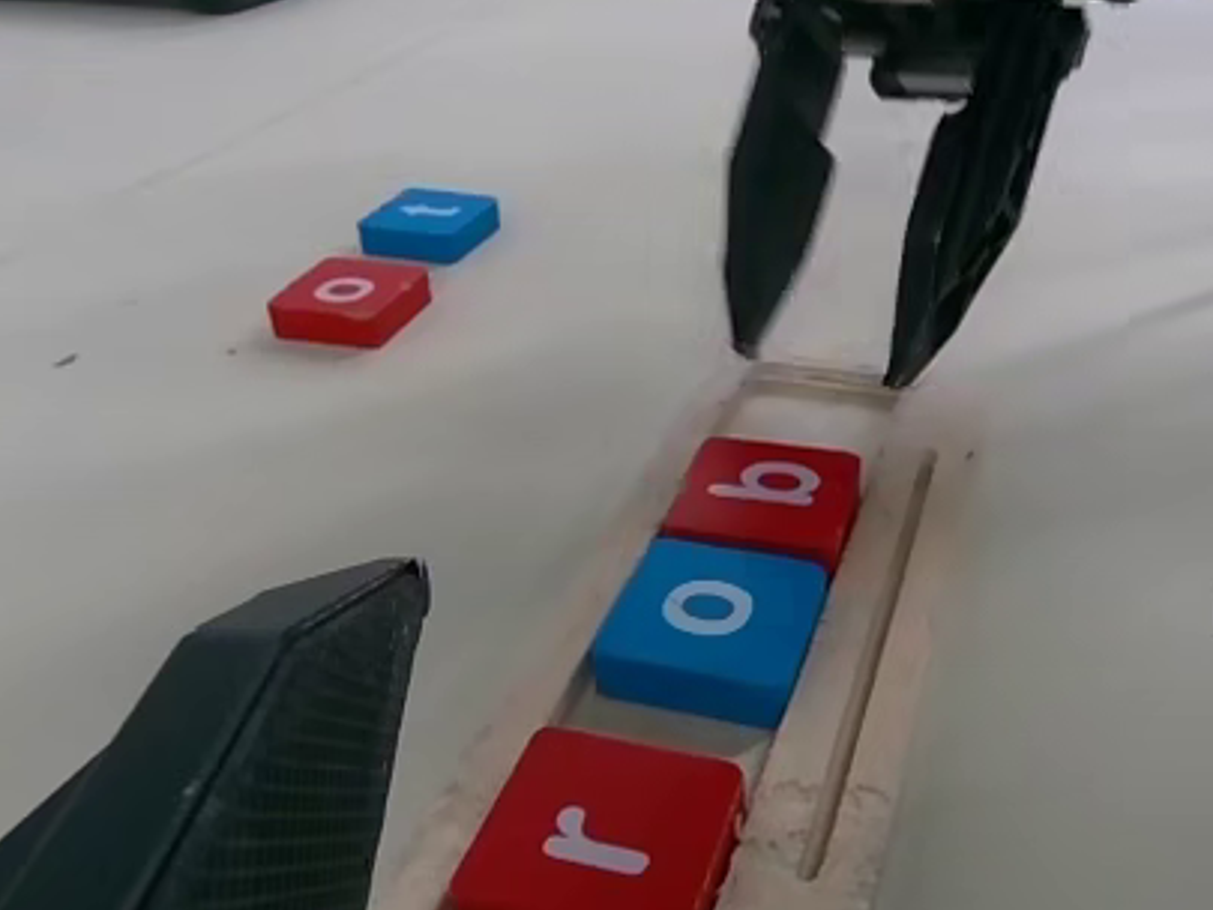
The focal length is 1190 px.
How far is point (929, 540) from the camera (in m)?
0.230
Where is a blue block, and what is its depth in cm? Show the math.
Position in the image: (708, 627)
Edges: (612, 609), (806, 649)
Apparent size = sqrt((806 - 612)^2 + (649 - 609)^2) = 198 px
Actual size: about 3.4 cm
Depth = focal length * actual size / apparent size = 1190 * 3.4 / 198 = 20.4 cm
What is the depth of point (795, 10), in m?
0.236
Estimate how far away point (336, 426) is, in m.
0.272
